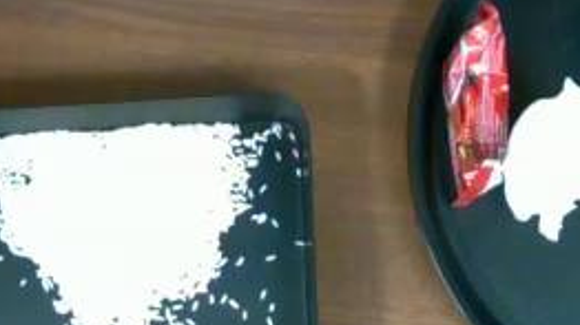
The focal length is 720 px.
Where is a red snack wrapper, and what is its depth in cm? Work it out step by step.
Location: (477, 67)
Edges: (475, 23), (475, 197)
Apparent size = 197 - 23 = 174 px
Physical size ≈ 10.1 cm
Distance from the camera = focal length · physical size / apparent size = 720 · 10.1 / 174 = 41.8 cm
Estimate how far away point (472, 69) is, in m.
0.421
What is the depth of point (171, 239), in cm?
44.5
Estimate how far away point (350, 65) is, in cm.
46.3
